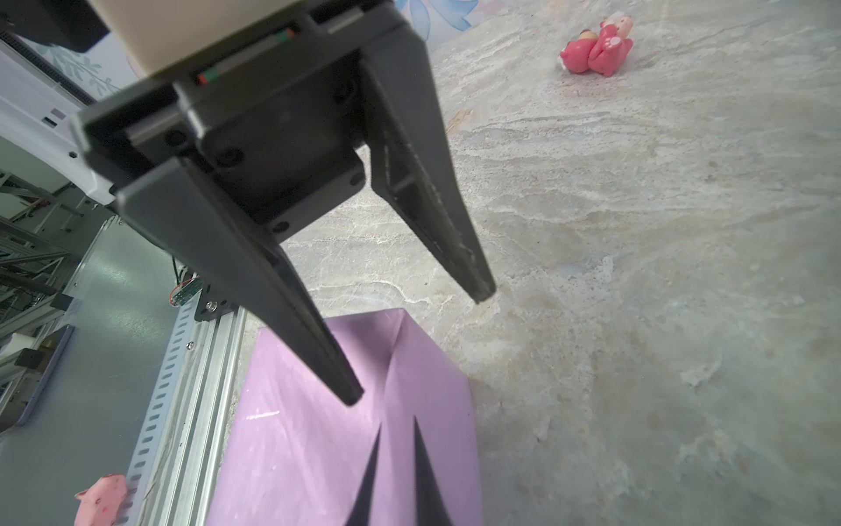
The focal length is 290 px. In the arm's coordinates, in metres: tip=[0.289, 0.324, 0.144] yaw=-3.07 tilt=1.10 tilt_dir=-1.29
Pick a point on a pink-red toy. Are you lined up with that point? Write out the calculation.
Pink-red toy: pixel (596, 45)
Spot straight below the gripper: (470, 452)
Gap right in the picture ≈ 0.175 m
Gap up in the picture ≈ 0.309 m
Picture right, in the arm's axes = (cos(yaw), sin(yaw)) = (cos(-3.07), sin(-3.07)) = (-0.997, -0.072)
Picture up, in the arm's axes = (-sin(yaw), cos(yaw)) = (0.072, -0.997)
Move = gap right × picture right + gap up × picture up = 0.175 × (-0.997, -0.072) + 0.309 × (0.072, -0.997) = (-0.152, -0.321) m
New position = tip + move = (0.289, 0.324) + (-0.152, -0.321) = (0.137, 0.003) m
Length of the move = √((-0.152)² + (-0.321)²) = 0.355 m
Lined up (within 0.02 m)? 0.355 ≥ 0.02, so no
